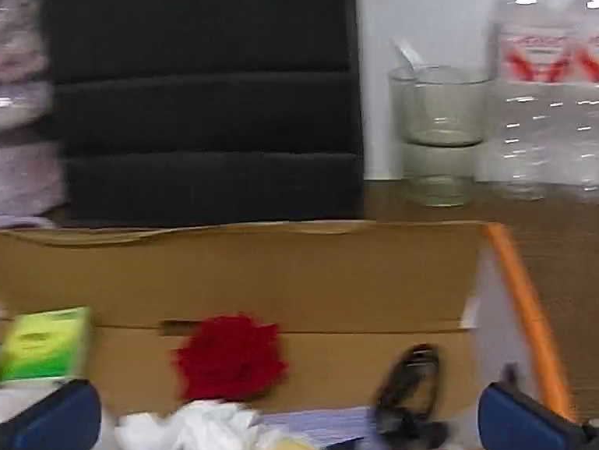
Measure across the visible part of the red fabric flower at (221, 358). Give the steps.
True size ≈ 5.6 cm
Edges: (173, 359), (284, 358)
Apparent size = sqrt((284 - 173)^2 + (359 - 358)^2) = 111 px
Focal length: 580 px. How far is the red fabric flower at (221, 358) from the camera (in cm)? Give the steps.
Distance from the camera = focal length * true size / apparent size = 580 * 5.6 / 111 = 29.3 cm
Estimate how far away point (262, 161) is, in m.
0.44
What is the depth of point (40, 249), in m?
0.33
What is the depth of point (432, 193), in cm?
47.7
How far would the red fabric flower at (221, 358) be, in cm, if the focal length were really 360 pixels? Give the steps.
Distance from the camera = focal length * true size / apparent size = 360 * 5.6 / 111 = 18.2 cm
